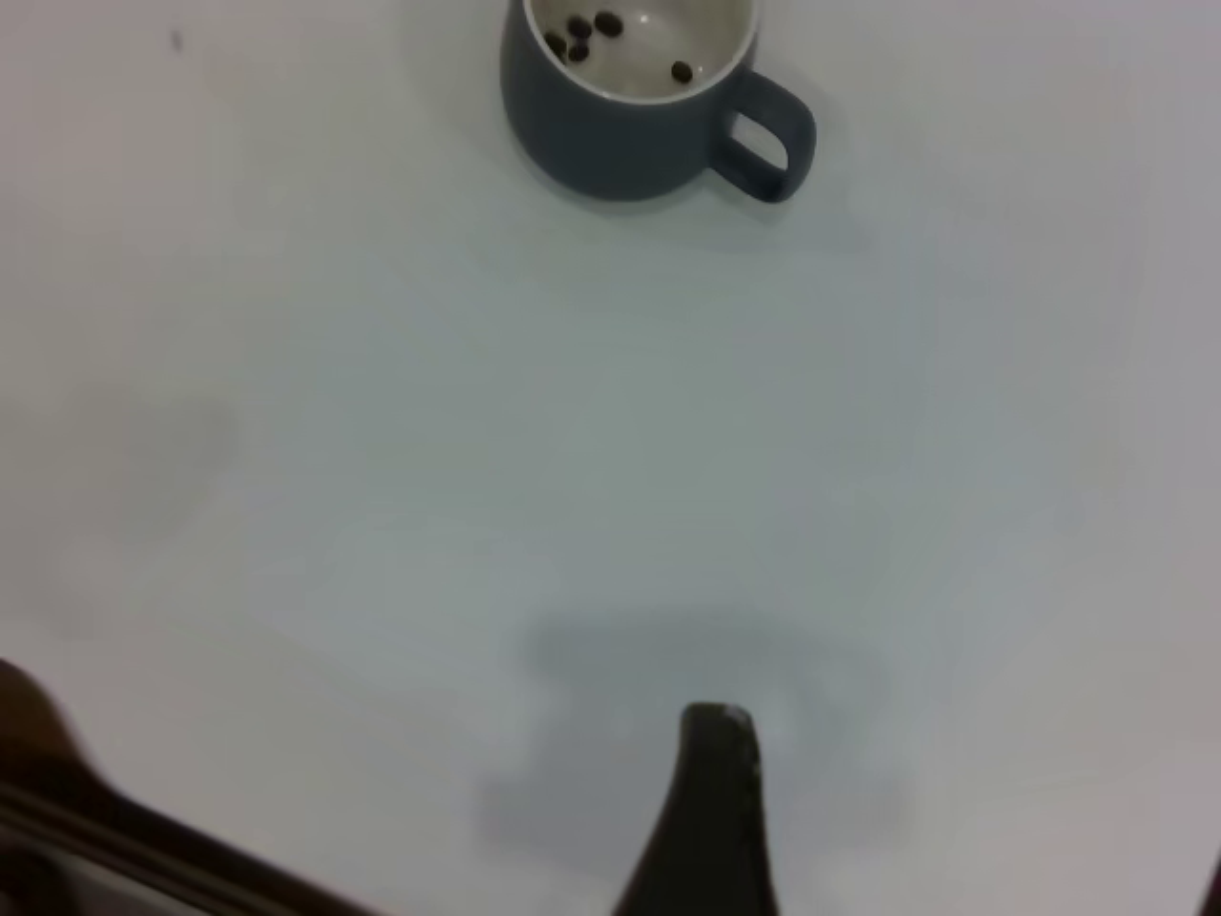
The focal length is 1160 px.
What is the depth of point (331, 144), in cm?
46.5
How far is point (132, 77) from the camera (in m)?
0.460
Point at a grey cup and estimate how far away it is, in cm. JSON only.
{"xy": [603, 109], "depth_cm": 39.8}
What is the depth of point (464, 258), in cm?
46.3
